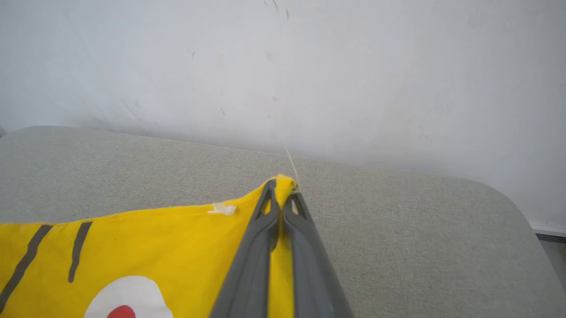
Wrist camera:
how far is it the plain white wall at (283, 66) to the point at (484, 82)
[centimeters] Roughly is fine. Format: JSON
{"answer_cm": 32}
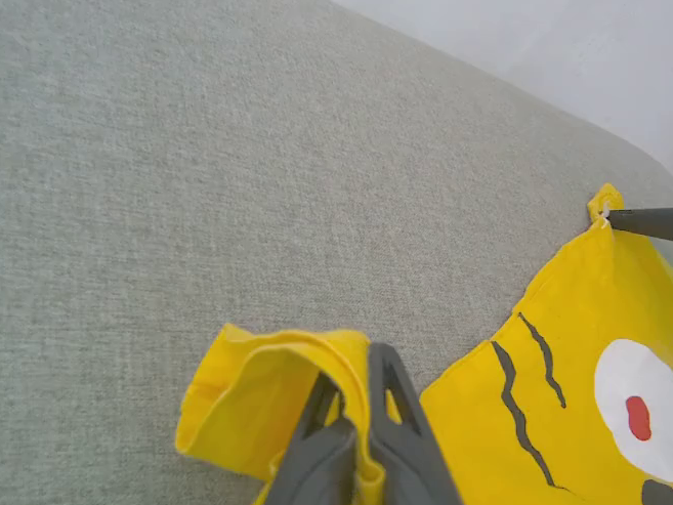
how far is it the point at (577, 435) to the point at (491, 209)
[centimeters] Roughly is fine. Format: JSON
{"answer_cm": 13}
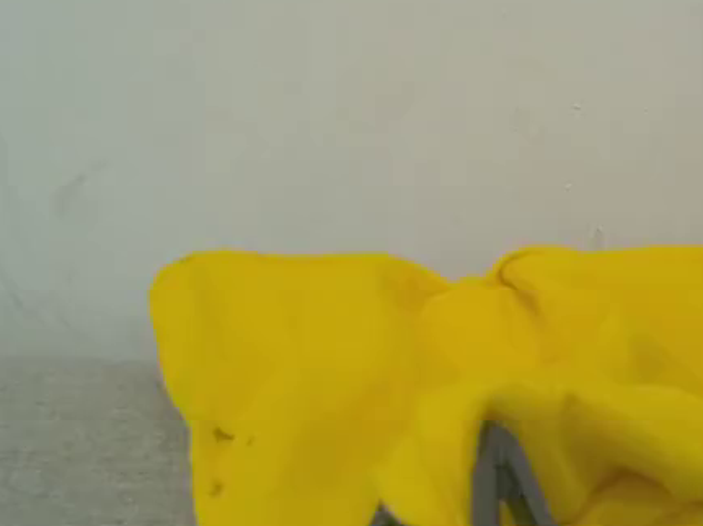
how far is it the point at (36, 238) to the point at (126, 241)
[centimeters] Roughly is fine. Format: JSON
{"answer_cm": 3}
